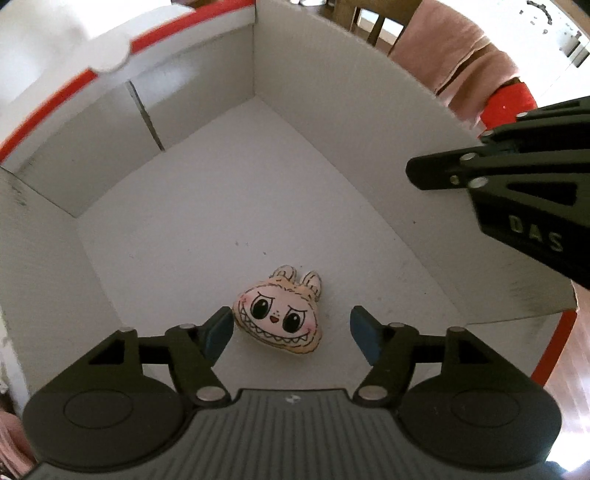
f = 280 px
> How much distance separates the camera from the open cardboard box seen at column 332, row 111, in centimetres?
18
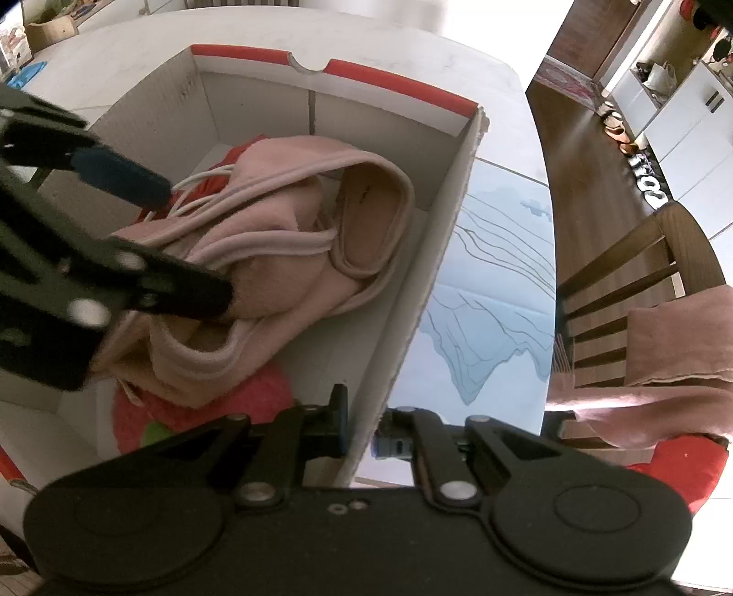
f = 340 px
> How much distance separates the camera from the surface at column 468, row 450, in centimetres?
8
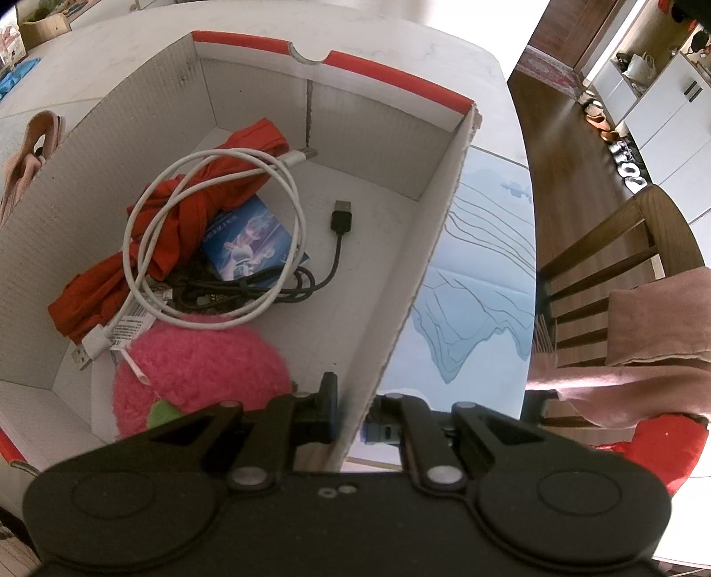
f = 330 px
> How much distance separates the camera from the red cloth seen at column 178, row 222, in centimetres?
17
